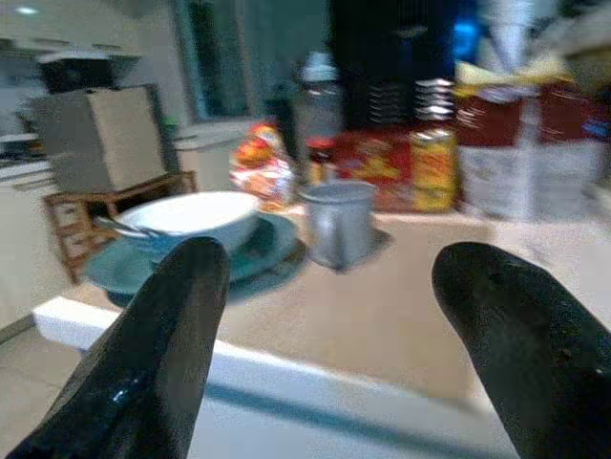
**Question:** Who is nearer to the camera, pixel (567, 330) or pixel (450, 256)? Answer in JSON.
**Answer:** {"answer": "pixel (567, 330)"}

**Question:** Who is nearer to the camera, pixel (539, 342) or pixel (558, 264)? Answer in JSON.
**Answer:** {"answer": "pixel (539, 342)"}

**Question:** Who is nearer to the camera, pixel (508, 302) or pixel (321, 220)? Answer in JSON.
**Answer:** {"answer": "pixel (508, 302)"}

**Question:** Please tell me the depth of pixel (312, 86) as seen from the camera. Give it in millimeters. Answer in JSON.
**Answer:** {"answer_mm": 689}

